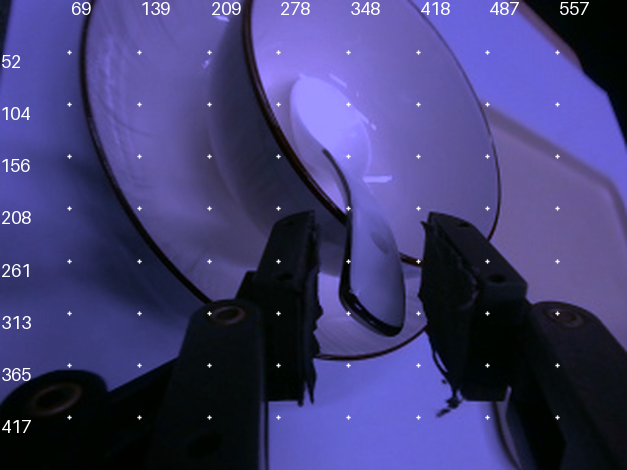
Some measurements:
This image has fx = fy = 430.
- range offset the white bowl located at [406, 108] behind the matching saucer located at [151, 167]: 38 mm
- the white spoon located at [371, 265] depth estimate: 80 mm
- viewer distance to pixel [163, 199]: 143 mm
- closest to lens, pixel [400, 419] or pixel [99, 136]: pixel [99, 136]
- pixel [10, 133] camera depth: 132 mm
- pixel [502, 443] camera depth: 233 mm
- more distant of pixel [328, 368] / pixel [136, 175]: pixel [328, 368]
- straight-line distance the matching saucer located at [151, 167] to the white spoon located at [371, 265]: 94 mm
